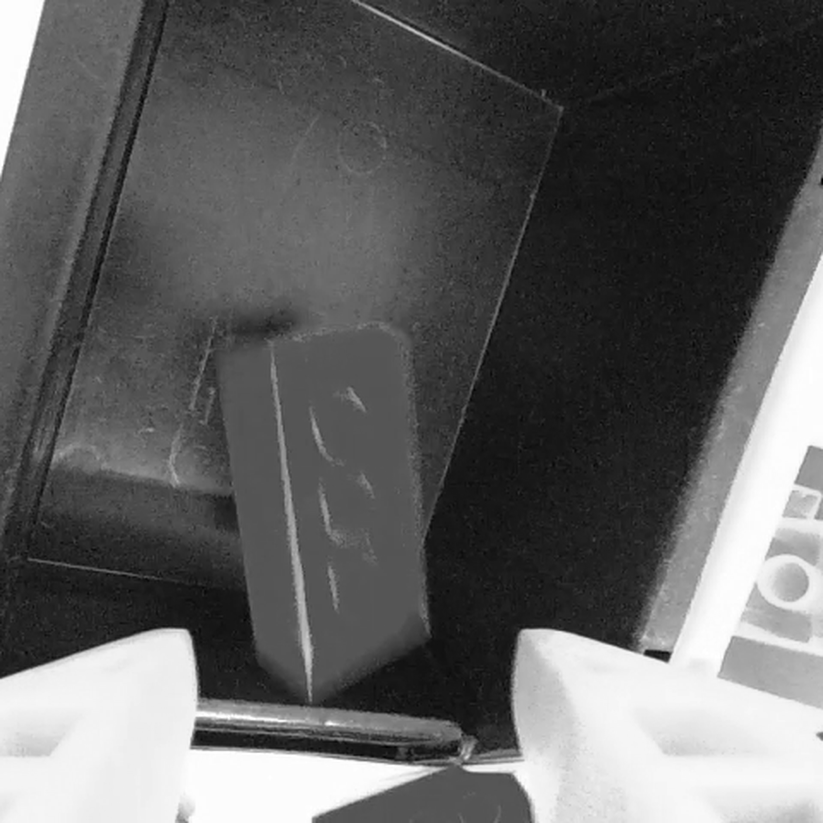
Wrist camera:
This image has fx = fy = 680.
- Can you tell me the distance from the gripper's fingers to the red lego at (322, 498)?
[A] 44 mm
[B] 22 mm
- [A]
